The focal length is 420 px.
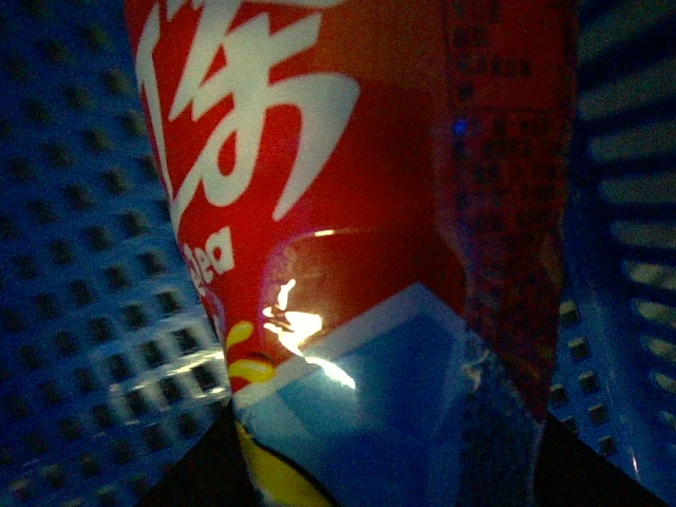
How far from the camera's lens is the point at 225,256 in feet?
0.213

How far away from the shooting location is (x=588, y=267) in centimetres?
16.2

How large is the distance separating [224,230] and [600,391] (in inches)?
6.97

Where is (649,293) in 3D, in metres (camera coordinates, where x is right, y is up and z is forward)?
(0.109, -0.012, 0.146)

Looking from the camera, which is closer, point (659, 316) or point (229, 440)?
point (229, 440)

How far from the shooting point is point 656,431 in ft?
0.542

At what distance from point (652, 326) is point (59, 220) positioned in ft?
0.711

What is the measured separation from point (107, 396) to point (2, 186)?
8.4cm

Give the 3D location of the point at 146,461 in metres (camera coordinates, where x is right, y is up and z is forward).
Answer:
(-0.075, -0.079, 0.163)

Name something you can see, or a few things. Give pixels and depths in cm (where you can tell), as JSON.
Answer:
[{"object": "drink", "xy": [349, 190]}, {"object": "blue crate", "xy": [74, 211], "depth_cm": 14.9}]

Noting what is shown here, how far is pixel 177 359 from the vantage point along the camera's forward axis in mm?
160

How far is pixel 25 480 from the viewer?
161mm

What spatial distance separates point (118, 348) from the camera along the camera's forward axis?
15.7 cm

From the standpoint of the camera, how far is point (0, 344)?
0.154 m

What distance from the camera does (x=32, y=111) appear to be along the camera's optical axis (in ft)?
0.467

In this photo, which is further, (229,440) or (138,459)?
(138,459)

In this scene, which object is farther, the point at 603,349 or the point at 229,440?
the point at 603,349
